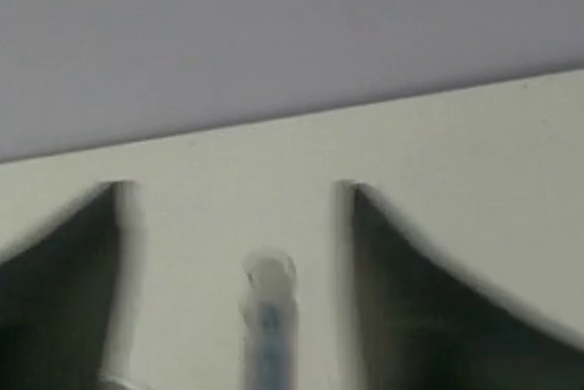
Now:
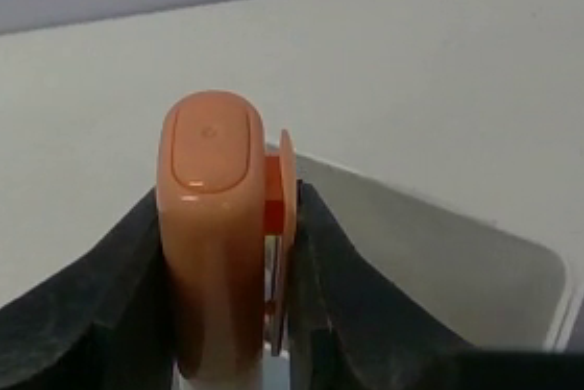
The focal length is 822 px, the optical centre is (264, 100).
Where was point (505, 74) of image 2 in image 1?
[444, 218]
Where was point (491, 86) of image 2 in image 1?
[428, 233]
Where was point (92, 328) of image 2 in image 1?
on the gripper
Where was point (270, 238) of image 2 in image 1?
on the gripper
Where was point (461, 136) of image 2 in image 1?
hidden
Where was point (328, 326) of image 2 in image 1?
on the gripper
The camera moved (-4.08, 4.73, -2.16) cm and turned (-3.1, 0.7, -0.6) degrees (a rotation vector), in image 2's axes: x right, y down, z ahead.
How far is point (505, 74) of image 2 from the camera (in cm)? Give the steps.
Same point in image 1: (444, 218)
Lens distortion: small
Without the rotation = (444, 218) rotated by (3.1, -0.7, 0.6) degrees = (431, 174)
Shift in y = 174 - 74 = 100 px
Pixels from centre = 174 - 100 = 74 px
Depth = (focal length * move down - pixels from centre * move ahead) / shift = (822 * 4.73 - 74 * (-2.16)) / 100 = (3888.06 - (-159.84)) / 100 = 4047.9 / 100 = 40.5 cm
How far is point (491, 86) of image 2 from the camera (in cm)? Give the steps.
Same point in image 1: (428, 233)
Lens distortion: small
Without the rotation = (428, 233) rotated by (3.1, -0.7, 0.6) degrees = (415, 189)
Shift in y = 189 - 86 = 103 px
Pixels from centre = 189 - 100 = 89 px
Depth = (focal length * move down - pixels from centre * move ahead) / shift = (822 * 4.73 - 89 * (-2.16)) / 103 = (3888.06 - (-192.24)) / 103 = 4080.3 / 103 = 39.6 cm
